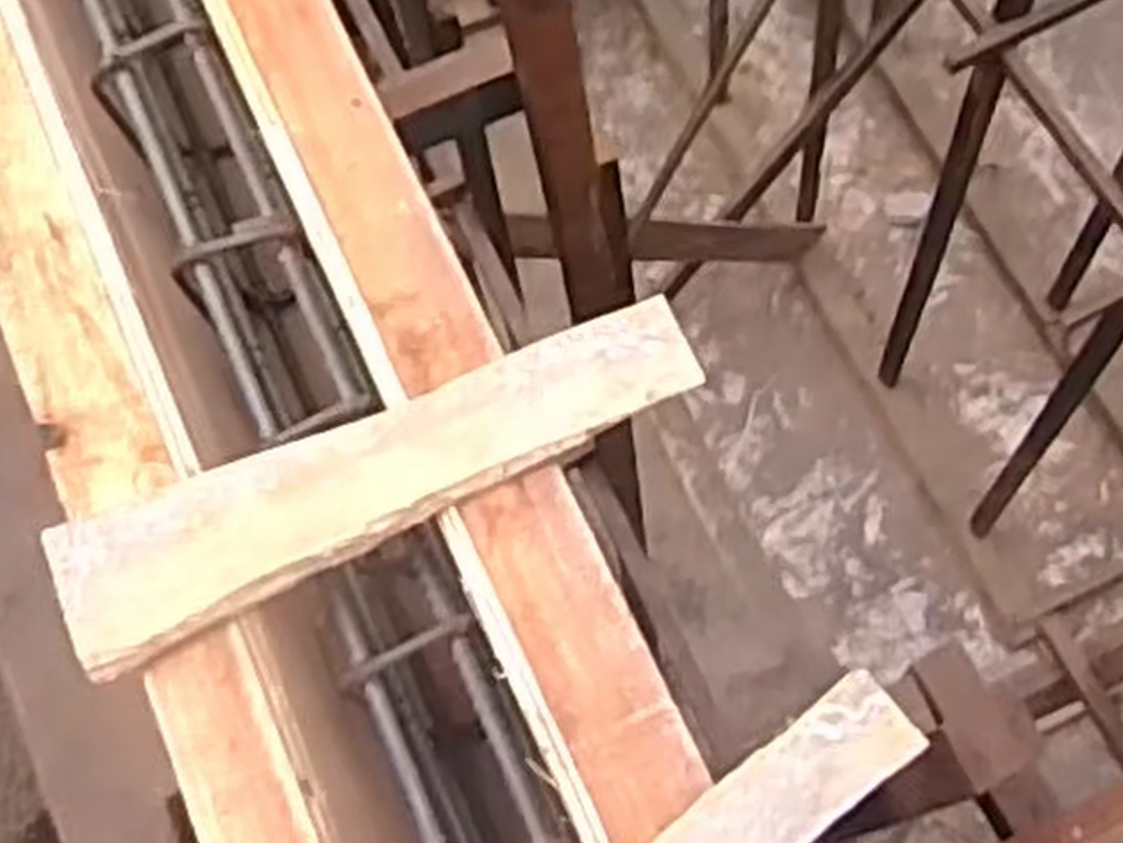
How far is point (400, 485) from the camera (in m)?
0.697
